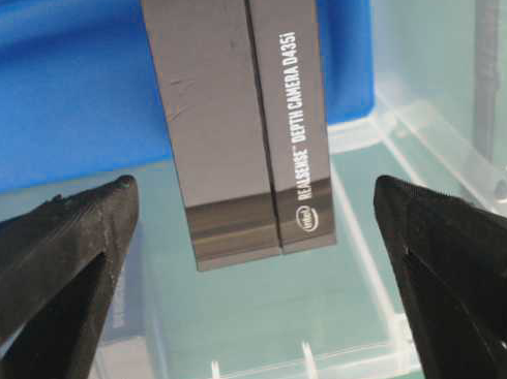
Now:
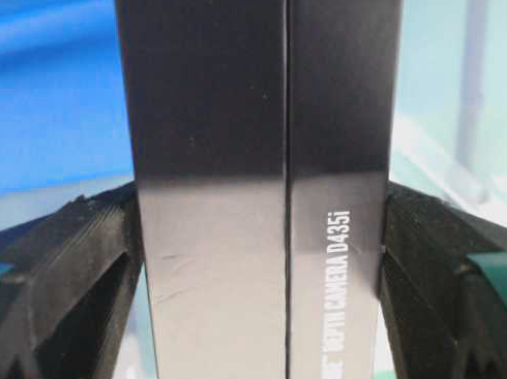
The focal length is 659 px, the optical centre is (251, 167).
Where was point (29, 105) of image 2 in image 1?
[32, 98]
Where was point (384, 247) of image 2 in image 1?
moved
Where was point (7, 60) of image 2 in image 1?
[7, 52]
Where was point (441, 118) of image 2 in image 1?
[458, 102]
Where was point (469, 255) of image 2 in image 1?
on the gripper
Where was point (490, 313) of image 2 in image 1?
on the gripper
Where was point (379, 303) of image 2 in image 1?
moved
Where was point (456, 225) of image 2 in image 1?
on the gripper
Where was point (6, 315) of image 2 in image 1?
on the gripper
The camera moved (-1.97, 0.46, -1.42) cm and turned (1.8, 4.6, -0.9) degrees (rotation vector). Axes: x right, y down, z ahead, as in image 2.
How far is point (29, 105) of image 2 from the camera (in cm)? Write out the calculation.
Same point in image 1: (32, 98)
Lens distortion: small
With the camera's turn undone = (32, 98) rotated by (-1.8, -4.6, 0.9) degrees = (-27, 113)
Disparity in x = -27 - 29 = -56 px
Pixels from centre = -27 - 251 = -278 px
Depth = (focal length * move right - pixels from centre * move ahead) / disparity = (659 * (-1.97) - (-278) * (-1.42)) / (-56) = (-1298.23 - 394.76) / (-56) = -1692.99 / (-56) = 30.2 cm
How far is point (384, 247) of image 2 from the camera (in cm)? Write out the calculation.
Same point in image 1: it moved, so can't triangulate
Depth: about 14.2 cm
